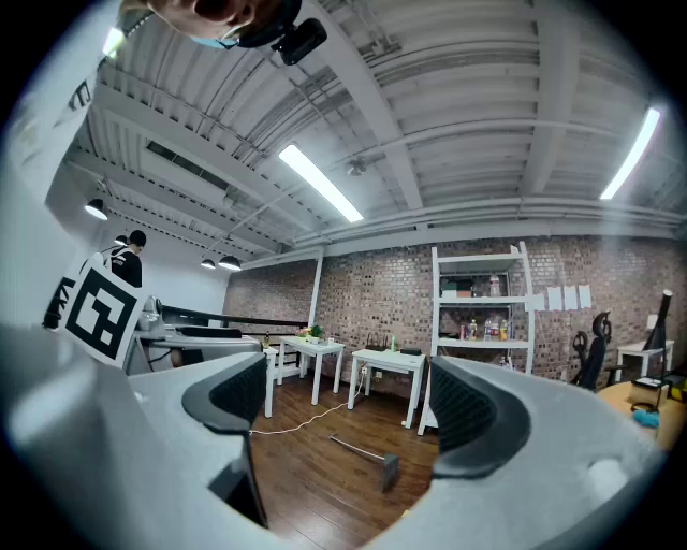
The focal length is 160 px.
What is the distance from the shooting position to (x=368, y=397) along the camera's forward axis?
6.646ft

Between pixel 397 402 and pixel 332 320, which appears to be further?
pixel 332 320

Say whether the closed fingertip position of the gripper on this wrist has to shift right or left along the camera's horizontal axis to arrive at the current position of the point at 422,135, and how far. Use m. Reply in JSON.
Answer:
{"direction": "right", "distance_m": 0.643}

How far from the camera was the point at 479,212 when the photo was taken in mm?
1634

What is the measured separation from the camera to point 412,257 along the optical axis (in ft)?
7.786

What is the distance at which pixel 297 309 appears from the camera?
342.4cm

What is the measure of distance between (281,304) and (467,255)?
3869 mm

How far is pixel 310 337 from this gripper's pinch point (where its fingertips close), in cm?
227.3

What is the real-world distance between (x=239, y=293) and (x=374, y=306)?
5168 mm

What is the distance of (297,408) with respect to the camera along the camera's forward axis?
5.137 ft

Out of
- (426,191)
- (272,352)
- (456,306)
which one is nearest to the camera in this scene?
(272,352)

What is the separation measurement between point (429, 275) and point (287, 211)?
238.9cm

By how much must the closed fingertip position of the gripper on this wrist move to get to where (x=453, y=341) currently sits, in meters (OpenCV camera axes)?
(1.042, 0.568, 1.195)

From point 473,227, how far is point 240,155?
3406 mm

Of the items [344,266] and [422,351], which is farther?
[344,266]

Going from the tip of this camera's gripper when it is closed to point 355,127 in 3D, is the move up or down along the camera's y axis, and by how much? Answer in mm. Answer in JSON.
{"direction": "up", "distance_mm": 1548}

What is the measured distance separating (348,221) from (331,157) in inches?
55.03

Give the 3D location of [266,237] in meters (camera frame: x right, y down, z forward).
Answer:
(-2.082, -1.013, 4.047)

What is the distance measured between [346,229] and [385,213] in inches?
29.73

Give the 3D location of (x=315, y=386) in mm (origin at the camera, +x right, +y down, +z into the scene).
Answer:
(-364, 1381, 1774)

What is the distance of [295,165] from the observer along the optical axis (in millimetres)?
1224

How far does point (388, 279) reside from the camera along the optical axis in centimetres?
250.3

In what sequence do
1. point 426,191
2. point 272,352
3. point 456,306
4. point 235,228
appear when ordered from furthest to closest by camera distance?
point 235,228 > point 426,191 > point 456,306 > point 272,352

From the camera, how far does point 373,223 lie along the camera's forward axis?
8.192ft

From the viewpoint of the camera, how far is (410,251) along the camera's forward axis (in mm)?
2414

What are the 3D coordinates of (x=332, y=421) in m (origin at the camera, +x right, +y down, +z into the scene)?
(-0.130, 1.586, 1.401)

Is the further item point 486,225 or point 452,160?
point 486,225
